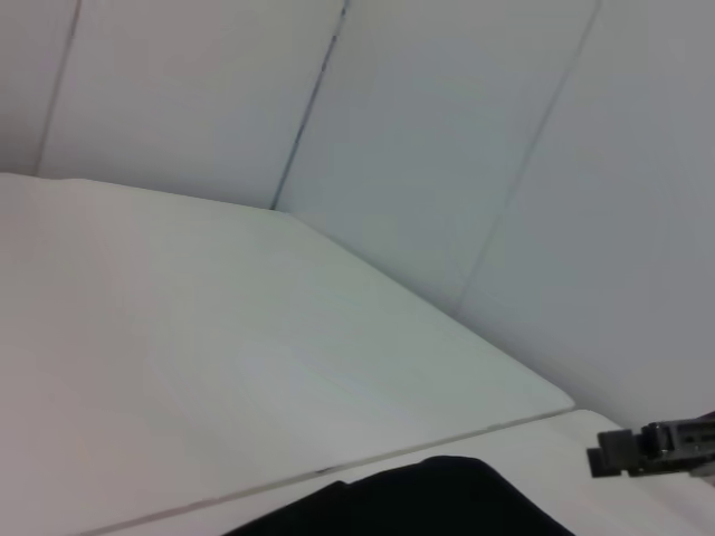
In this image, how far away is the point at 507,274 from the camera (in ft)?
3.032

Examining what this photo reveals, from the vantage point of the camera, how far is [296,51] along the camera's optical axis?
3.474ft

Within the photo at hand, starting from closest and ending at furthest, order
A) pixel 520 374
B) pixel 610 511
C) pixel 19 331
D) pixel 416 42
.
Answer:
pixel 19 331 → pixel 610 511 → pixel 520 374 → pixel 416 42

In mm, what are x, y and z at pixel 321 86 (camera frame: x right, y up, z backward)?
(-47, 304, -1115)

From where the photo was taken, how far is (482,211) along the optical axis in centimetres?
94.7

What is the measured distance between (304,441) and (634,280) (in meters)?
0.511

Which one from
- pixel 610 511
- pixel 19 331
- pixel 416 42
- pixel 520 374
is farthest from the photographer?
pixel 416 42

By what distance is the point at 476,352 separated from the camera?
86.0 centimetres

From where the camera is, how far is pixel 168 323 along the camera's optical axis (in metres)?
0.593

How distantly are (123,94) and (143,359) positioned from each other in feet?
1.649

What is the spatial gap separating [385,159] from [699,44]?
437 mm

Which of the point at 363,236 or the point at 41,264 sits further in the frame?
the point at 363,236

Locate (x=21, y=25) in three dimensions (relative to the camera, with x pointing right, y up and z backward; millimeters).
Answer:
(-373, 282, -783)

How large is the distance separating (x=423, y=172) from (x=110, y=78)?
17.52 inches

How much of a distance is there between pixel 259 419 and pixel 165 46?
1.978ft

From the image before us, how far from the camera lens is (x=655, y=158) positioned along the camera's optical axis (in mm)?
815

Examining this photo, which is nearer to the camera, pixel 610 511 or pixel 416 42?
pixel 610 511

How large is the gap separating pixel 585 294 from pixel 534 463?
0.306 m

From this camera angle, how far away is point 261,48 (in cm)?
101.5

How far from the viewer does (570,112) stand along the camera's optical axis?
2.872 feet

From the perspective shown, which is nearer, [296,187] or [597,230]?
[597,230]

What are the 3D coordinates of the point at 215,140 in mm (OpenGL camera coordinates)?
(-202, 199, -1026)

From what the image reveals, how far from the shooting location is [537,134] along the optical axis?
900 mm
